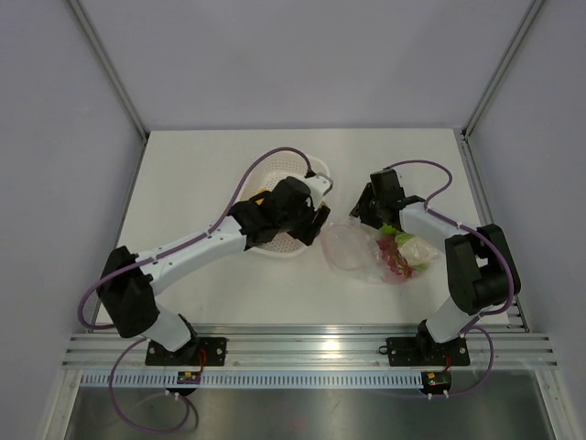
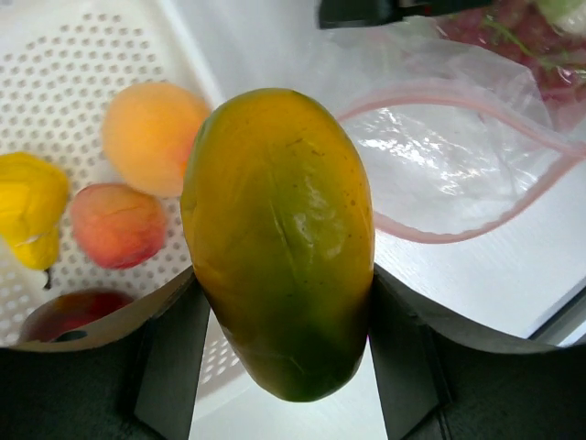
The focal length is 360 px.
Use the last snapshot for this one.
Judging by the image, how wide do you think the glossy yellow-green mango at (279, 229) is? 5.7 centimetres.
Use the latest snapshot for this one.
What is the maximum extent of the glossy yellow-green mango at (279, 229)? 10.4 centimetres.
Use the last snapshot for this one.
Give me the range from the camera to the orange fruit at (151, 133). 22.0 centimetres.
